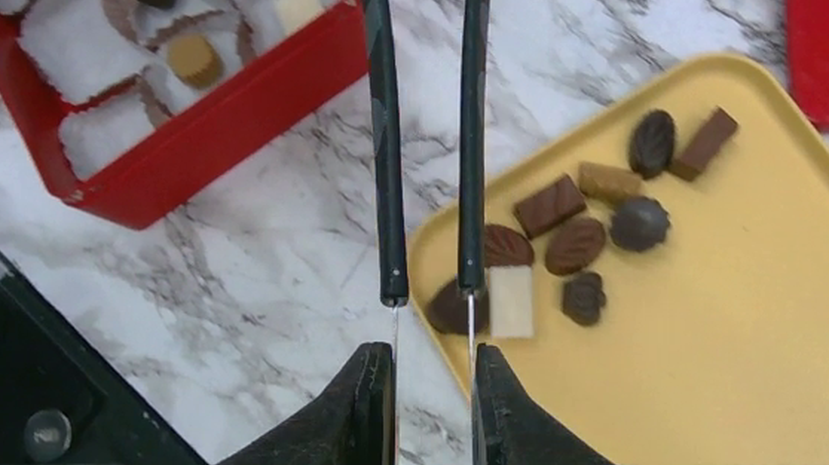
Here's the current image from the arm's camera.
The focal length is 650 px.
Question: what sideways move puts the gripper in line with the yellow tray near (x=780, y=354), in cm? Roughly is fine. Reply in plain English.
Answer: Relative to the jaws, the side-to-side position of the yellow tray near (x=780, y=354) is 16 cm right.

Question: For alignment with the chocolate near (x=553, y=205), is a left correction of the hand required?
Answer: no

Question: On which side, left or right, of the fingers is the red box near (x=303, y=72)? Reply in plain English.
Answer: From the hand's current position, the red box near (x=303, y=72) is to the left.

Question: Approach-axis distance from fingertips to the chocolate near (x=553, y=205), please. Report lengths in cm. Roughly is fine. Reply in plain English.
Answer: The axial distance from the jaws to the chocolate near (x=553, y=205) is 16 cm.

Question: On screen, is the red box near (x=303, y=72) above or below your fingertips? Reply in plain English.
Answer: In the image, the red box near (x=303, y=72) is above the fingertips.

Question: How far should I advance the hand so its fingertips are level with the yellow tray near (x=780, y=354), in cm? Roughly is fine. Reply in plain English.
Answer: Along where the gripper points, the separation between its tips and the yellow tray near (x=780, y=354) is 9 cm.

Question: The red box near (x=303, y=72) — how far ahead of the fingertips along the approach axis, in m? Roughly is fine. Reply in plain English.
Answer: The along-axis distance from the fingertips to the red box near (x=303, y=72) works out to 0.23 m.

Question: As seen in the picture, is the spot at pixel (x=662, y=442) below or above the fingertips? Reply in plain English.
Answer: The spot at pixel (x=662, y=442) appears below the fingertips in the picture.

